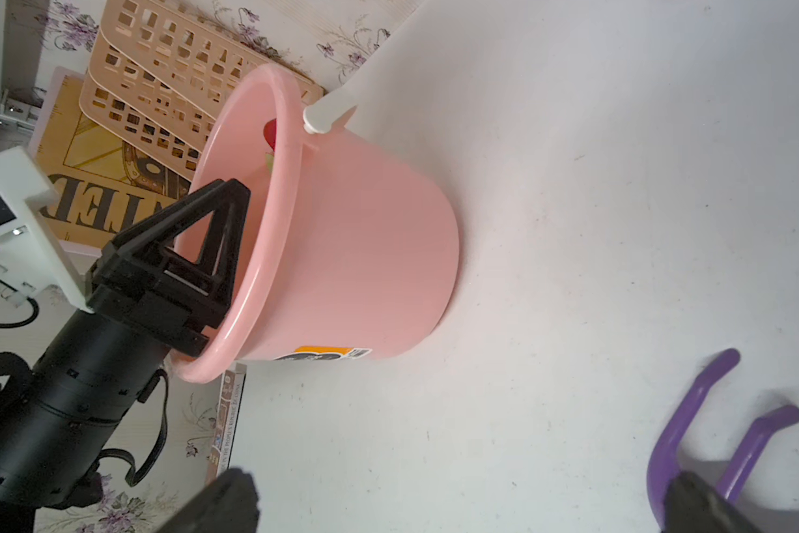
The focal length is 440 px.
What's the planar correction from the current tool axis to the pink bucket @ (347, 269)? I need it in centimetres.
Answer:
The gripper should go 7 centimetres to the left and 6 centimetres down.
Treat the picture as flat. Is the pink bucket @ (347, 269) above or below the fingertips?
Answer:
The pink bucket @ (347, 269) appears above the fingertips in the picture.
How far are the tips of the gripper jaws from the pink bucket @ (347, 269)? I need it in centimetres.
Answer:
I'd put it at 22 centimetres.
